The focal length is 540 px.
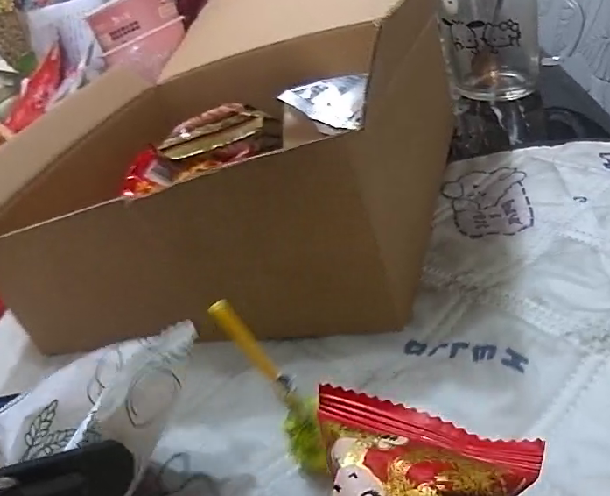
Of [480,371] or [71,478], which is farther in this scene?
[480,371]

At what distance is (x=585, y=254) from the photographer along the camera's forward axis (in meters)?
0.216

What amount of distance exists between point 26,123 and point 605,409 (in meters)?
0.607

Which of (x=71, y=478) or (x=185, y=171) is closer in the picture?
(x=71, y=478)

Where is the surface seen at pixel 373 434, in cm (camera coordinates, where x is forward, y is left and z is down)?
(10.6, -1.4, 3.8)

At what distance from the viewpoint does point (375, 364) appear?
205 millimetres

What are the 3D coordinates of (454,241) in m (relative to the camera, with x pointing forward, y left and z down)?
(0.257, -0.072, -0.005)

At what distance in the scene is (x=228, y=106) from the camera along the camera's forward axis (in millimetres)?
373

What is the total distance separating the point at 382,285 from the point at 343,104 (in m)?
0.107

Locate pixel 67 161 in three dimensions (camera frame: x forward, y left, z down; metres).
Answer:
(0.350, 0.164, -0.068)

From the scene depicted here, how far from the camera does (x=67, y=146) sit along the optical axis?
35.3 cm

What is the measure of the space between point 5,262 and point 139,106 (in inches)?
8.19

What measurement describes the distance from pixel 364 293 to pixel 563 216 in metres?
0.113

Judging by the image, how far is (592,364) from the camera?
166mm

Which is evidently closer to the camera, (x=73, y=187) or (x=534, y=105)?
(x=73, y=187)

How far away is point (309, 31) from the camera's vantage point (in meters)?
0.388

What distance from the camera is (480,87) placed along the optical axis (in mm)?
420

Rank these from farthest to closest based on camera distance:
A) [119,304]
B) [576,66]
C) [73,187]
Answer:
[576,66]
[73,187]
[119,304]

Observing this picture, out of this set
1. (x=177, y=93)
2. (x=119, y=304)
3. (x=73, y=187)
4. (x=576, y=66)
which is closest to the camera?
(x=119, y=304)

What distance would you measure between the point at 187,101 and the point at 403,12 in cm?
28.5

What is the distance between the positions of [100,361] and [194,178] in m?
0.074

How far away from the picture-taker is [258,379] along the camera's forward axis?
22.1cm

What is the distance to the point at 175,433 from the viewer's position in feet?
0.692
